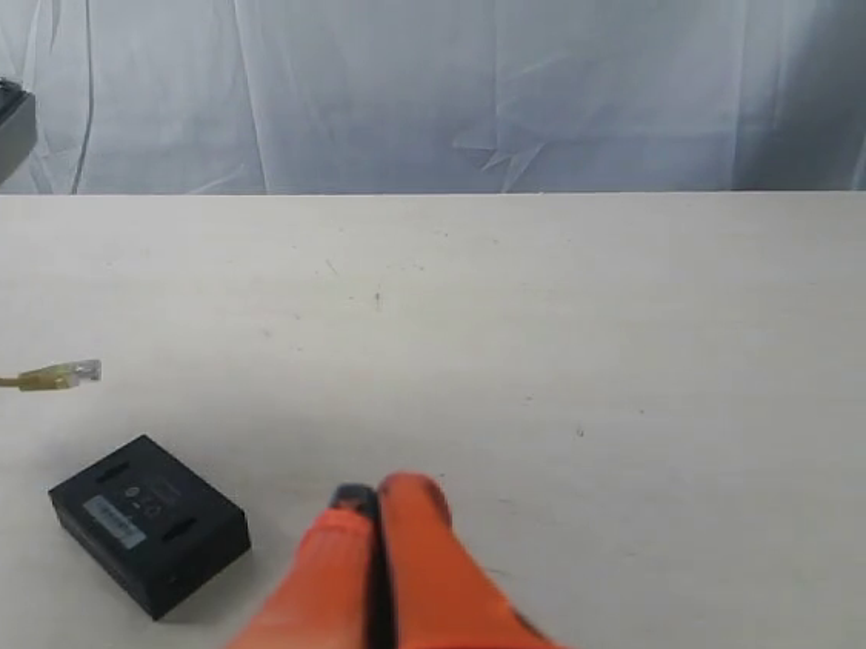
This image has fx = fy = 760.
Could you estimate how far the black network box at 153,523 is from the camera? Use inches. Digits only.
13.4
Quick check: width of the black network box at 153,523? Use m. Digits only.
0.056
